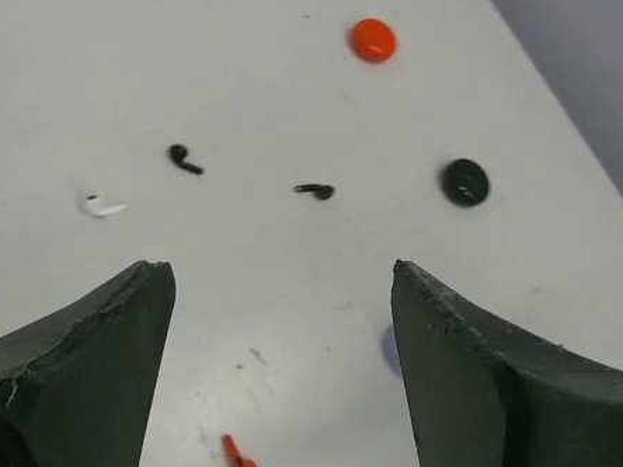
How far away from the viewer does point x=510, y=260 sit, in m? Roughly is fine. 0.54 m
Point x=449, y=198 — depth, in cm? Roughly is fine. 54 cm
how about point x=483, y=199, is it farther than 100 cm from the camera No
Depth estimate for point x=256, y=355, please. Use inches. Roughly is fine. 16 in
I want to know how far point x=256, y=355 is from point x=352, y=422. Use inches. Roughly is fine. 3 in
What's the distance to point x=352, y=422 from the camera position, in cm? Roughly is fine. 42 cm
